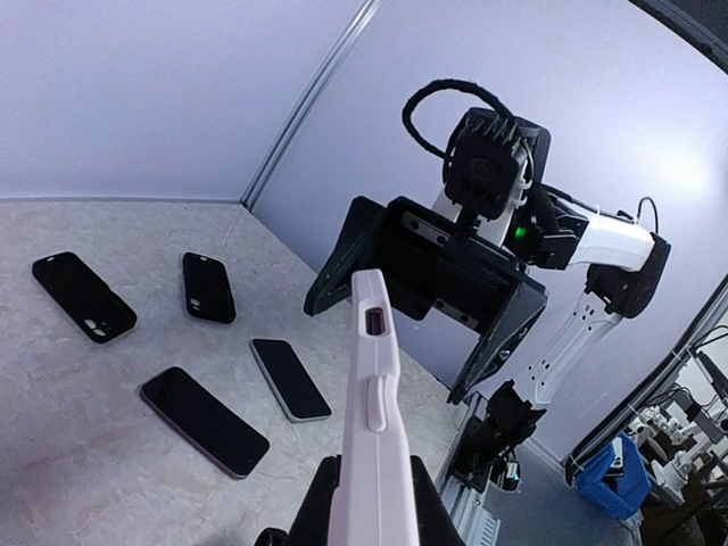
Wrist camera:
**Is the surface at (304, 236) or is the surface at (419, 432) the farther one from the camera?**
The surface at (304, 236).

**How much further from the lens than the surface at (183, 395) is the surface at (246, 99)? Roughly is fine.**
About 38 cm.

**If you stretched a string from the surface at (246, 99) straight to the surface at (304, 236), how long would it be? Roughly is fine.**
About 36 cm.

